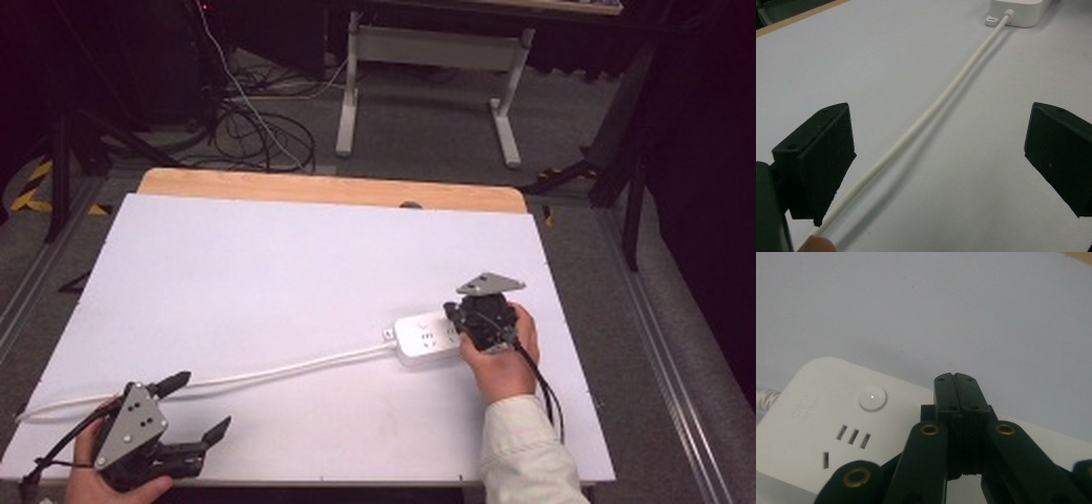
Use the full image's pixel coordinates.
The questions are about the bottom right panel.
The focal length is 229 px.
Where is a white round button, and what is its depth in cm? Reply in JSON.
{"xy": [873, 398], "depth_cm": 12.1}
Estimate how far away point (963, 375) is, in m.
0.10
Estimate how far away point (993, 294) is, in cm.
22.0
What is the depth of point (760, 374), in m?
0.16
